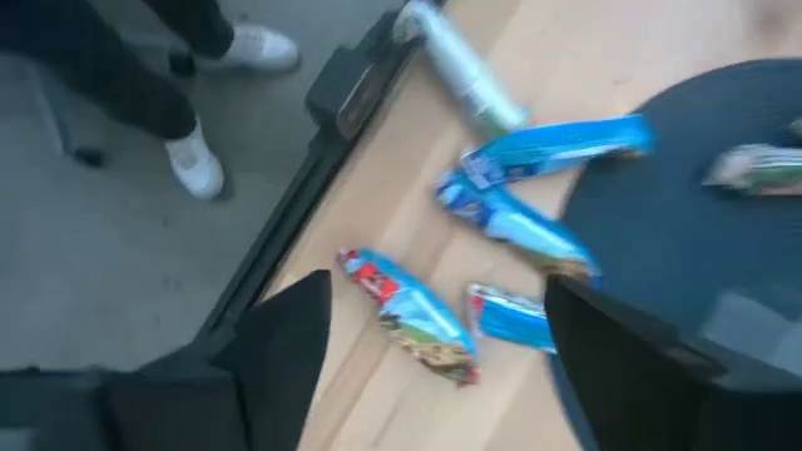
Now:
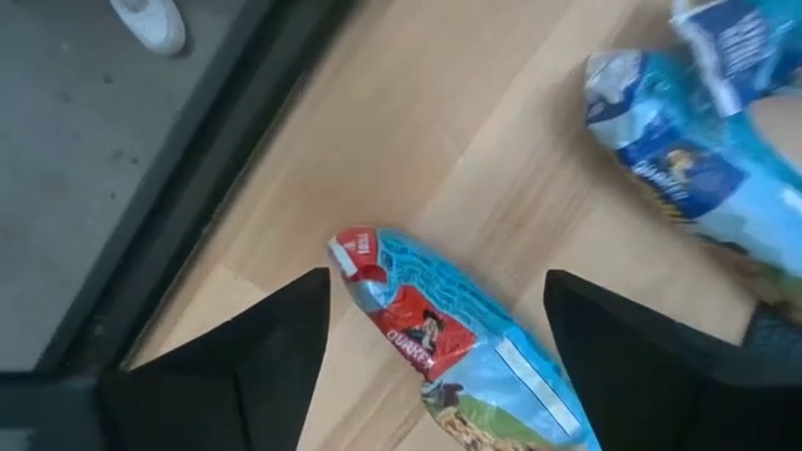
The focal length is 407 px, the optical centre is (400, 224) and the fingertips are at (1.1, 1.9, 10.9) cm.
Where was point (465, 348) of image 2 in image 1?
[397, 290]
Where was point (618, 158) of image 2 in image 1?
[449, 208]
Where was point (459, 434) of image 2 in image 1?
[401, 341]
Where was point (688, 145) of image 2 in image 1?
[474, 200]
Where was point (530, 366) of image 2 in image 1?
[430, 306]
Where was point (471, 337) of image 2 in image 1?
[400, 286]
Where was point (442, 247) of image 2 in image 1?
[391, 255]
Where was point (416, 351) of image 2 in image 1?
[376, 291]
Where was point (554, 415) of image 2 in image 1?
[443, 328]
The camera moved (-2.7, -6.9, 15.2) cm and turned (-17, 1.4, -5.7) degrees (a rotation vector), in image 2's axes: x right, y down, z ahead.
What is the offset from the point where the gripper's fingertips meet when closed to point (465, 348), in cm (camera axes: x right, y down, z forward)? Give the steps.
In image 1: (397, 290)
Lens distortion: small
Corrected for the turn = (397, 290) rotated by (17, -1.4, 5.7) degrees = (387, 167)
Disparity in y = 167 - 348 = -181 px
Pixels from centre = 167 - 224 = -57 px
Depth = (focal length × move down - pixels from centre × move ahead) / disparity = (407 × (-6.9) - (-57) × 15.2) / (-181) = (-2808.3 - (-866.4)) / (-181) = -1941.9 / (-181) = 10.7 cm
Right of the camera = (x - centre x) × depth / focal length = (465 - 400) × 10.7 / 407 = 1.7 cm
Down from the camera = (y - centre y) × depth / focal length = (348 - 224) × 10.7 / 407 = 3.3 cm
From the fingertips = (right, down, depth) - fingertips = (1.7, 3.3, 10.7) - (1.1, 1.9, 10.9) = (0.6, 1.4, -0.2) cm
Would the fingertips close on that exact spot? maybe
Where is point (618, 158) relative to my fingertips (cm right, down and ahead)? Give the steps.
In image 1: (449, 208)
Lens distortion: small
Corrected for the turn = (449, 208) rotated by (17, -1.4, 5.7) degrees = (449, 87)
Disparity in x = 449 - 618 = -169 px
Pixels from centre = 449 - 400 = 49 px
Depth = (focal length × move right - pixels from centre × move ahead) / disparity = (407 × (-2.7) - 49 × 15.2) / (-169) = (-1098.9 - 744.8) / (-169) = -1843.7 / (-169) = 10.9 cm
Right of the camera = (x - centre x) × depth / focal length = (618 - 400) × 10.9 / 407 = 5.8 cm
Down from the camera = (y - centre y) × depth / focal length = (158 - 224) × 10.9 / 407 = -1.8 cm
From the fingertips = (right, down, depth) - fingertips = (5.8, -1.8, 10.9) - (1.1, 1.9, 10.9) = (4.7, -3.7, 0.0) cm
Would the fingertips close on that exact spot? no
